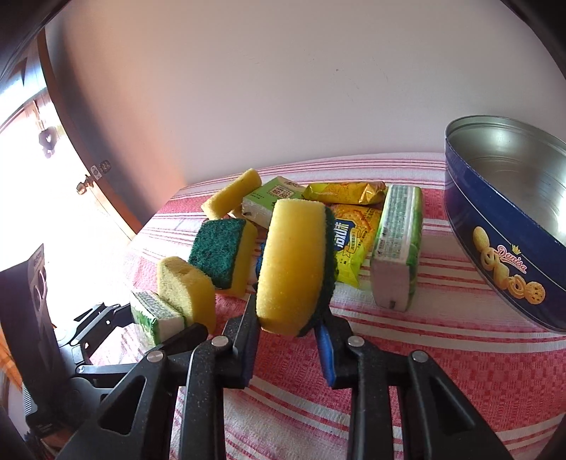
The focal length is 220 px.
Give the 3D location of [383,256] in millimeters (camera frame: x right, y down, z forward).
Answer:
(50, 7, 102)

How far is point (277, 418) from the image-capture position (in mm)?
101

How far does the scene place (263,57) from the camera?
0.238 metres

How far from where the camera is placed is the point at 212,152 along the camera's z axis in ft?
1.384

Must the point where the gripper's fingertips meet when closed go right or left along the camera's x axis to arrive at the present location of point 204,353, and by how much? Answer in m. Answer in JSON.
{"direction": "left", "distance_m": 0.031}

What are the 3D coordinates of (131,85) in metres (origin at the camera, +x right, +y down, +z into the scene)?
(-0.388, -0.397, 0.335)

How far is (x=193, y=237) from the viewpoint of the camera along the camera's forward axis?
11.77 inches

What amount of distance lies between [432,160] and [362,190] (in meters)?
0.154

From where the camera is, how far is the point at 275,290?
8.2 cm

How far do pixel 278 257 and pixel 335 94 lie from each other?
28.2cm

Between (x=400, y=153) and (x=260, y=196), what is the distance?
0.706ft

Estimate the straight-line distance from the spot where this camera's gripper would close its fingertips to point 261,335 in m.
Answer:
0.044

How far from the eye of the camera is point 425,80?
0.176 metres

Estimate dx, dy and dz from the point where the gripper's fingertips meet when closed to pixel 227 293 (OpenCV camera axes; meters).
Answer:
(-0.050, 0.007, 0.047)

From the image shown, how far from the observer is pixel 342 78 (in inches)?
8.95

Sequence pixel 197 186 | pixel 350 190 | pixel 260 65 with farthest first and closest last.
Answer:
pixel 197 186 → pixel 260 65 → pixel 350 190

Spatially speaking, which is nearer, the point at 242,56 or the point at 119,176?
the point at 242,56

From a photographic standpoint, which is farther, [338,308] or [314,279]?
[338,308]

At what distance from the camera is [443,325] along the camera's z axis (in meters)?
0.104

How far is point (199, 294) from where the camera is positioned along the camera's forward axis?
147 mm

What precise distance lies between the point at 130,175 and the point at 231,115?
1.875ft

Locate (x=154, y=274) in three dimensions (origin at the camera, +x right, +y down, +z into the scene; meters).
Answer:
(-0.188, 0.047, 0.270)

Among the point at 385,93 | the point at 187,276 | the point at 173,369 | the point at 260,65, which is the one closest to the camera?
the point at 173,369

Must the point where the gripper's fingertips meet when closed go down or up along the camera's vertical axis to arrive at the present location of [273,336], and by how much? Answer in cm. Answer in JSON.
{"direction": "down", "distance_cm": 3.2}

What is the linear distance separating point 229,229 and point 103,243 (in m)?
0.902

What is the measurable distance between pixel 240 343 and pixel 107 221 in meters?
0.971
